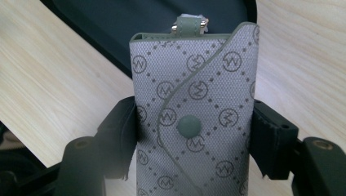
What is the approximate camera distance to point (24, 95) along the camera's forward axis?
254 mm

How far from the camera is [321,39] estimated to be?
181 mm

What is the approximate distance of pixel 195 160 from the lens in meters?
0.081

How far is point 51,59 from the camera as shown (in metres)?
0.245

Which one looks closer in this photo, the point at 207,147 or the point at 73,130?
the point at 207,147

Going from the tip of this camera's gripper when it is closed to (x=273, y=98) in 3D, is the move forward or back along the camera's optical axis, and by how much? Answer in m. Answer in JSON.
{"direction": "forward", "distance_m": 0.079}

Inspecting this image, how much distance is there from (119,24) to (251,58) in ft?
0.637

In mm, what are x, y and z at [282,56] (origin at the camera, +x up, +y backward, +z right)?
(45, -189, 117)

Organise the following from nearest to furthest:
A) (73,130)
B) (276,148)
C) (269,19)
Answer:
1. (276,148)
2. (269,19)
3. (73,130)

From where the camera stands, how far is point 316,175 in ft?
0.171

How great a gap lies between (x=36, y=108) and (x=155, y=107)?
253 mm

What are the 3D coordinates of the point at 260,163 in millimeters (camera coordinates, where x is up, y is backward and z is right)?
(-29, -78, 39)

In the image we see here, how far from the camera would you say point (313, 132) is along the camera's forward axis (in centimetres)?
18.5

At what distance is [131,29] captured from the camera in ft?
0.717

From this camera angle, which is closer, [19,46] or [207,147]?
[207,147]

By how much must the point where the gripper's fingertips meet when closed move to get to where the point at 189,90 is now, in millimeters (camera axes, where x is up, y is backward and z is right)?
(9, 36, -2)

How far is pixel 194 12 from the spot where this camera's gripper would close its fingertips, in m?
0.138

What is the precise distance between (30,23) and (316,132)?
38.6cm

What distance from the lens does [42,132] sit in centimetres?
24.9

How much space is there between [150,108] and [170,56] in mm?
25

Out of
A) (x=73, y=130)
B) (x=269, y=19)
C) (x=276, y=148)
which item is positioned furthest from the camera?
(x=73, y=130)

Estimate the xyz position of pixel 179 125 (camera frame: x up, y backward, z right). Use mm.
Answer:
(-12, -78, 3)

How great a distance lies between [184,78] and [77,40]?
0.219 meters

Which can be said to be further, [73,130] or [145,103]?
[73,130]

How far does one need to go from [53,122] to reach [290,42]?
1.023 feet

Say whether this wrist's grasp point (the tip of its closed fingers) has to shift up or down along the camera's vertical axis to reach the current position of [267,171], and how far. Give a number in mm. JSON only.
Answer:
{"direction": "down", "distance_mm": 24}

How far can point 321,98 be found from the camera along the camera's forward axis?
0.599 feet
